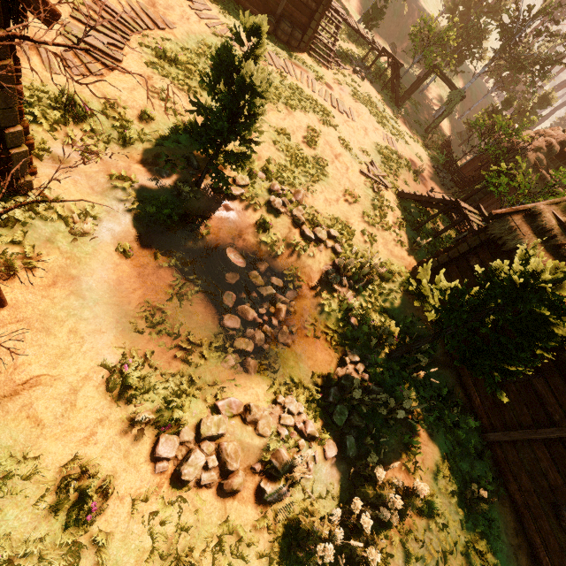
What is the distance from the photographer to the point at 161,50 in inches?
404

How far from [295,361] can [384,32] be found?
47588 mm

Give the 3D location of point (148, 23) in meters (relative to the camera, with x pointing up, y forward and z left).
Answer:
(9.54, 10.40, 4.96)

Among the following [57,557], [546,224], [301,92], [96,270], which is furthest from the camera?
[301,92]

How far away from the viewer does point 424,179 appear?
18641mm

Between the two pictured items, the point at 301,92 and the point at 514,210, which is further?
the point at 301,92

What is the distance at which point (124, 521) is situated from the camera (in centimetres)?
439

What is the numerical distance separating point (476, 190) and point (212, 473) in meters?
18.3

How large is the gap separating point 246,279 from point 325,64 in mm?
17206

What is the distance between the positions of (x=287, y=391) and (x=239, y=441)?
1.88 metres

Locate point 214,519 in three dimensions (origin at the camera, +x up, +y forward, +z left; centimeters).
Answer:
(-433, 518, 125)

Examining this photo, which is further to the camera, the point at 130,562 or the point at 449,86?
the point at 449,86

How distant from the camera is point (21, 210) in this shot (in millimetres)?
5531

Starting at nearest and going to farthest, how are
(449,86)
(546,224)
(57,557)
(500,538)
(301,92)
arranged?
(57,557), (500,538), (546,224), (301,92), (449,86)

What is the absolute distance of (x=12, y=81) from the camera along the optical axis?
165 inches

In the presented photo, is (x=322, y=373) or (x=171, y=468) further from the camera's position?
(x=322, y=373)

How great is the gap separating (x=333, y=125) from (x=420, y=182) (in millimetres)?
7156

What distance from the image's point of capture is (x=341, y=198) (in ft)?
39.5

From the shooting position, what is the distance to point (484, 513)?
7414 millimetres

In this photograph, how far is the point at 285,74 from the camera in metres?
14.0

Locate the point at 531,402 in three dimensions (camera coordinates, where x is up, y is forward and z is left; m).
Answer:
(-3.36, 7.93, -6.98)

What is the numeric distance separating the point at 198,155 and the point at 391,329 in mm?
8496

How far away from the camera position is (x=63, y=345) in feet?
16.7
